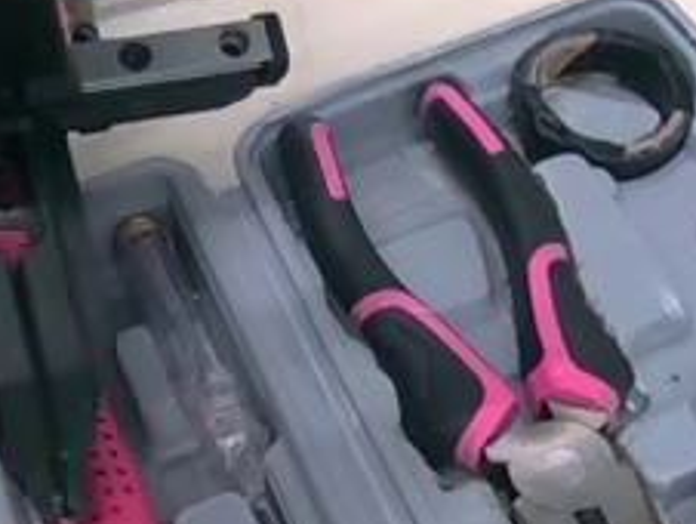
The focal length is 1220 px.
Q1. How far should the jaws open to grab the black tape roll near (645, 66)? Round it.
A1. 4 cm

